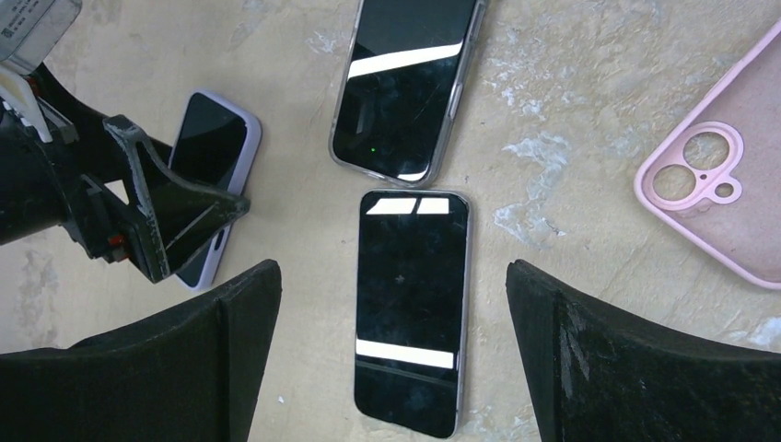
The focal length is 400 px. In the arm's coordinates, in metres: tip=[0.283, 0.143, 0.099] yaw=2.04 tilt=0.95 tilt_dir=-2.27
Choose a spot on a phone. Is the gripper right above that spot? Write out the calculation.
Phone: at (415, 34)
Going straight down, the gripper lands at: (465, 248)
Error right in the image ≈ -0.027 m
Error up in the image ≈ 0.119 m
Image right, in the arm's axes = (cos(yaw), sin(yaw)) = (cos(2.04), sin(2.04)) = (-0.452, 0.892)
Image up, in the arm's axes = (-sin(yaw), cos(yaw)) = (-0.892, -0.452)
Move = error right · image right + error up · image up = -0.027 · (-0.452, 0.892) + 0.119 · (-0.892, -0.452) = (-0.094, -0.078) m
Goal = tip + move = (0.283, 0.143) + (-0.094, -0.078) = (0.189, 0.065) m
Distance to move = √((-0.094)² + (-0.078)²) = 0.122 m
Lined up (within 0.02 m)? 0.122 ≥ 0.02, so no
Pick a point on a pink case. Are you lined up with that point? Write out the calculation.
Pink case: at (728, 225)
Going straight down, the gripper lands at: (465, 248)
Error right in the image ≈ 0.116 m
Error up in the image ≈ 0.015 m
Image right, in the arm's axes = (cos(yaw), sin(yaw)) = (cos(2.04), sin(2.04)) = (-0.452, 0.892)
Image up, in the arm's axes = (-sin(yaw), cos(yaw)) = (-0.892, -0.452)
Move = error right · image right + error up · image up = 0.116 · (-0.452, 0.892) + 0.015 · (-0.892, -0.452) = (-0.066, 0.097) m
Goal = tip + move = (0.283, 0.143) + (-0.066, 0.097) = (0.217, 0.240) m
Distance to move = √((-0.066)² + 0.097²) = 0.117 m
Lined up (within 0.02 m)? 0.117 ≥ 0.02, so no
